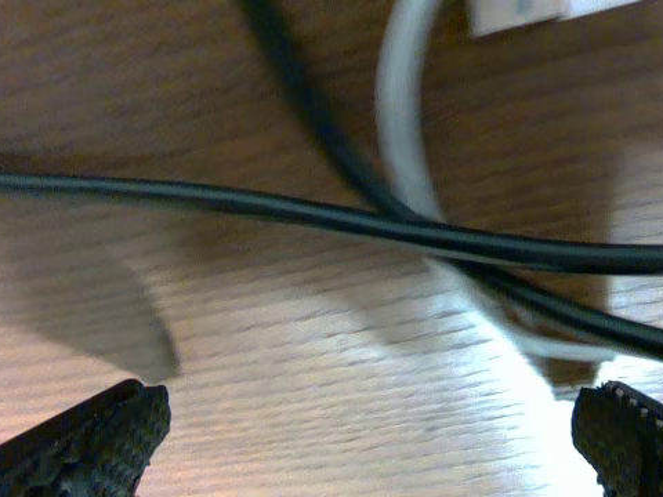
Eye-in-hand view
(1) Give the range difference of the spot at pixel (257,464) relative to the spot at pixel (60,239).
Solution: about 2.7 cm
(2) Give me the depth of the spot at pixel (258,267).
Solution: about 9.1 cm
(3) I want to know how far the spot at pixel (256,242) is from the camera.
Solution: about 8.8 cm
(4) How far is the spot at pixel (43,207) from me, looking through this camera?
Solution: about 9.0 cm
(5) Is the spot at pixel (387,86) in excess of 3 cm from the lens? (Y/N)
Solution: Y
